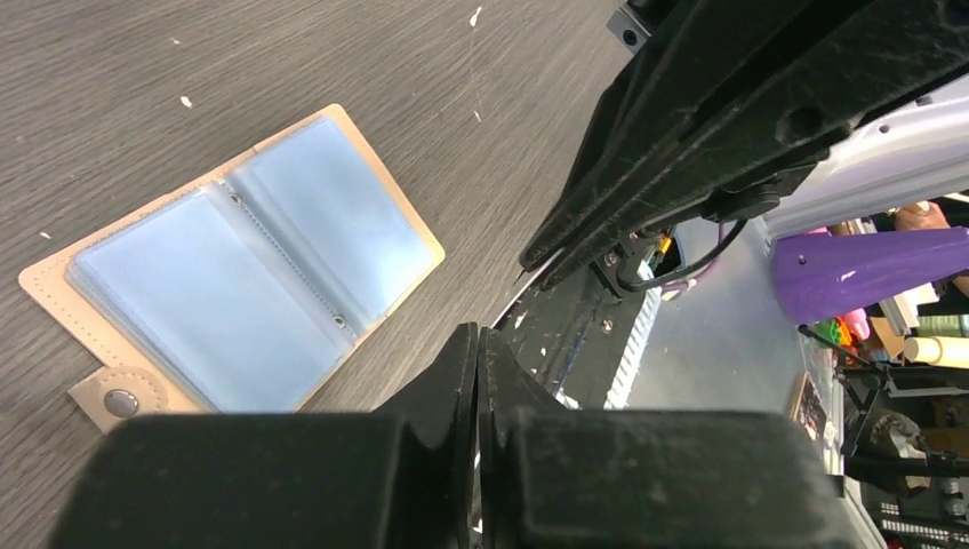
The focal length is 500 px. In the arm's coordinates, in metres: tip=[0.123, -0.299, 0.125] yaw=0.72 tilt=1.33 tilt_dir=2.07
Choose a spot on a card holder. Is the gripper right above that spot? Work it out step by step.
Card holder: pixel (240, 269)
Spot straight below the gripper: (322, 382)
Gap right in the picture ~ -0.045 m
Gap up in the picture ~ 0.043 m
Picture right, in the arm's axes = (cos(yaw), sin(yaw)) = (cos(0.72), sin(0.72)) = (0.752, 0.659)
Picture up, in the arm's axes = (-sin(yaw), cos(yaw)) = (-0.659, 0.752)
Move = gap right * picture right + gap up * picture up = -0.045 * (0.752, 0.659) + 0.043 * (-0.659, 0.752) = (-0.062, 0.003) m
Target = tip + move = (0.123, -0.299) + (-0.062, 0.003) = (0.061, -0.296) m
Length of the move = sqrt((-0.062)**2 + 0.003**2) = 0.062 m
Lined up (within 0.02 m)? 0.062 >= 0.02, so no
